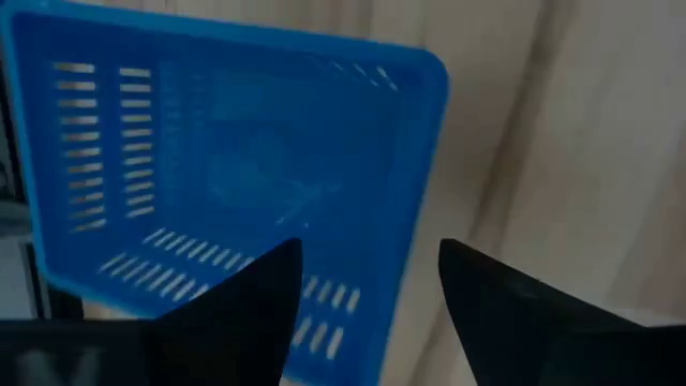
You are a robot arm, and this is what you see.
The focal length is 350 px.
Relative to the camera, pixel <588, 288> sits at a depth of 13.0cm.
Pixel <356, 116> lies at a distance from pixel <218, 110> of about 6.5cm.
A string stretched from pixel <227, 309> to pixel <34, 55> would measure 12.9cm.
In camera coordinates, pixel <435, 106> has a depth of 8.1cm.
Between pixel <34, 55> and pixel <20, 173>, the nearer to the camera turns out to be pixel <34, 55>.
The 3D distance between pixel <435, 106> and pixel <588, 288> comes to 10.3cm.
